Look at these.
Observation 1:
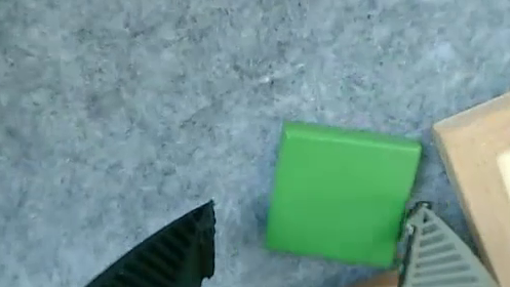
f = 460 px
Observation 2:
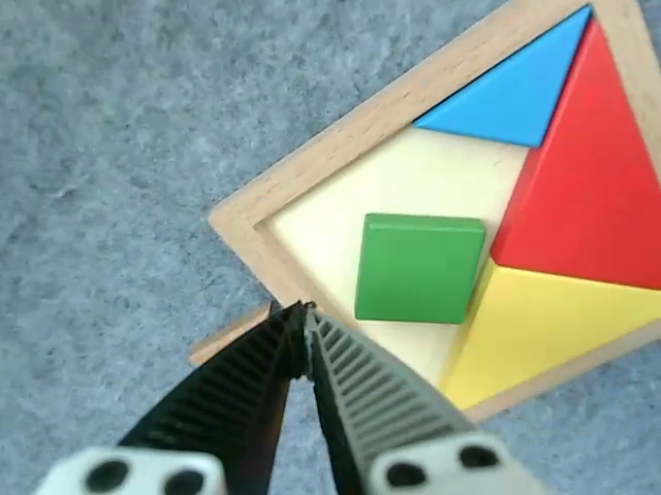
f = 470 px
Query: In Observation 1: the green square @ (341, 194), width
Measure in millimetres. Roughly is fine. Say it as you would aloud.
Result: thirty-four millimetres
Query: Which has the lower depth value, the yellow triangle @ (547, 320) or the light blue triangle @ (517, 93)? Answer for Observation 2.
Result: the light blue triangle
